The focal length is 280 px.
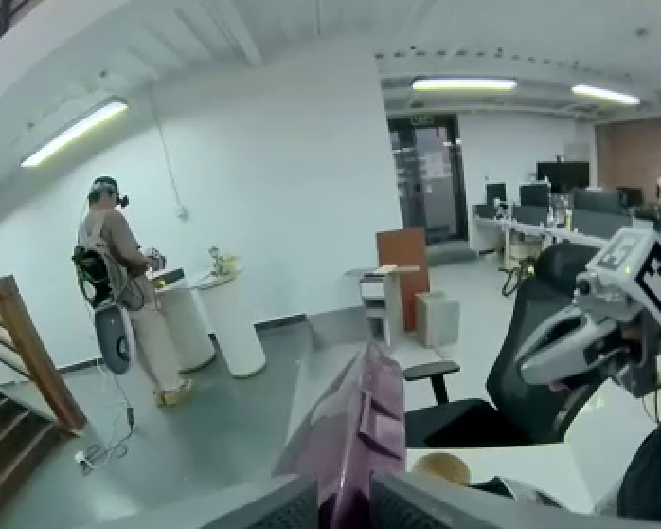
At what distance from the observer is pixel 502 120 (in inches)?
173.93

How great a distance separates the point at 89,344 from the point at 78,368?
1.528 ft

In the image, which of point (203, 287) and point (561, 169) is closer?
point (203, 287)

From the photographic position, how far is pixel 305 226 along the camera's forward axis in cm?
261.1

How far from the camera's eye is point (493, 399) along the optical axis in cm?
103.3

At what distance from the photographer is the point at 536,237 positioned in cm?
354.0

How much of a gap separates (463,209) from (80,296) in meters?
5.767

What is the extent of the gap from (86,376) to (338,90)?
3.885 m

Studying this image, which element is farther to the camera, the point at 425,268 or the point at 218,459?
the point at 425,268

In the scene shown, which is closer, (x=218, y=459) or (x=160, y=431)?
(x=218, y=459)

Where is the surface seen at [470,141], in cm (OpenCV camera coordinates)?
(230.3, -216.3, 456.1)

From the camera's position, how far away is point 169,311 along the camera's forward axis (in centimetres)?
206.5

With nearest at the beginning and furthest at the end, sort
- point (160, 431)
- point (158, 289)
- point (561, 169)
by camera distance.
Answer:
1. point (160, 431)
2. point (158, 289)
3. point (561, 169)

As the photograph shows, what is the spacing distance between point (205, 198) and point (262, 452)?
2.168 metres

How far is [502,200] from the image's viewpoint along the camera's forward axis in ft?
13.725

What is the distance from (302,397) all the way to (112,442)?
135.0 cm

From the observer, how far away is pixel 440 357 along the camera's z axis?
216.1 cm

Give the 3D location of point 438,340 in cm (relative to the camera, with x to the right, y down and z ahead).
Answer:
(94.3, 63.1, 231.6)

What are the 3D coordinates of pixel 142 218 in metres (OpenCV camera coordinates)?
(-1.770, -0.504, 2.521)

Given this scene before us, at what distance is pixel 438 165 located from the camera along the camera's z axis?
4.849 metres

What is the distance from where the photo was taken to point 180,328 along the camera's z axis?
6.955 ft

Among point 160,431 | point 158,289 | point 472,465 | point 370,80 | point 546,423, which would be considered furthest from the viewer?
point 370,80

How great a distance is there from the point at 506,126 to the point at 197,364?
5728mm
